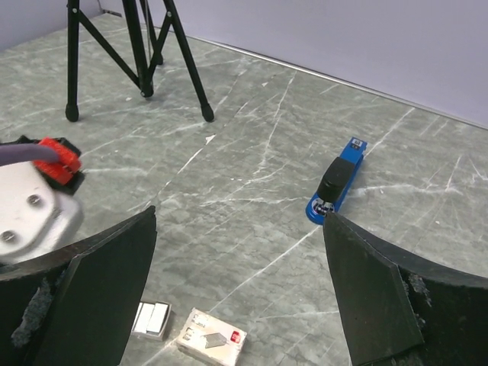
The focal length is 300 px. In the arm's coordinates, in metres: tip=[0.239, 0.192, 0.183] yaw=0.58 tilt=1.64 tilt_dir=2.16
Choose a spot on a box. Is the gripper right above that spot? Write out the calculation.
Box: at (207, 338)
Where the gripper would land: (236, 326)
Gap right in the image ≈ -0.024 m
Gap up in the image ≈ -0.012 m
Image right, in the arm's axes = (cos(yaw), sin(yaw)) = (cos(0.58), sin(0.58)) = (0.836, 0.548)
Image up, in the arm's axes = (-sin(yaw), cos(yaw)) = (-0.548, 0.836)
Move = gap right * image right + gap up * image up = -0.024 * (0.836, 0.548) + (-0.012) * (-0.548, 0.836) = (-0.013, -0.023) m
New position = tip + move = (0.239, 0.192) + (-0.013, -0.023) = (0.226, 0.169) m
Distance to move = sqrt((-0.013)^2 + (-0.023)^2) = 0.026 m
Lined up (within 0.02 m)? 0.026 >= 0.02, so no
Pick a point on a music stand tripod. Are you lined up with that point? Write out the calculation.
Music stand tripod: at (142, 80)
Where the gripper would land: (236, 326)
Gap right in the image ≈ -0.169 m
Gap up in the image ≈ 0.365 m
Image right, in the arm's axes = (cos(yaw), sin(yaw)) = (cos(0.58), sin(0.58)) = (0.836, 0.548)
Image up, in the arm's axes = (-sin(yaw), cos(yaw)) = (-0.548, 0.836)
Move = gap right * image right + gap up * image up = -0.169 * (0.836, 0.548) + 0.365 * (-0.548, 0.836) = (-0.341, 0.213) m
New position = tip + move = (0.239, 0.192) + (-0.341, 0.213) = (-0.102, 0.405) m
Distance to move = sqrt((-0.341)^2 + 0.213^2) = 0.402 m
Lined up (within 0.02 m)? 0.402 >= 0.02, so no
